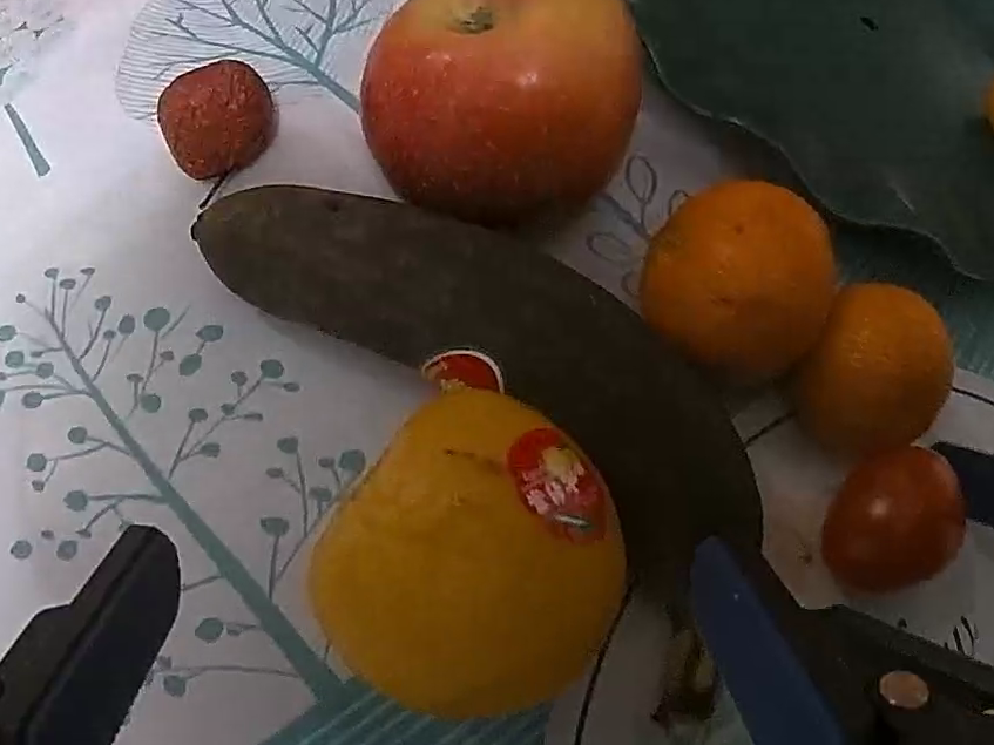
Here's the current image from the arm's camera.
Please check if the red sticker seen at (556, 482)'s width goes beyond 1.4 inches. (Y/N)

N

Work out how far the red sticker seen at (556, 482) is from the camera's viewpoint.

4.2 inches

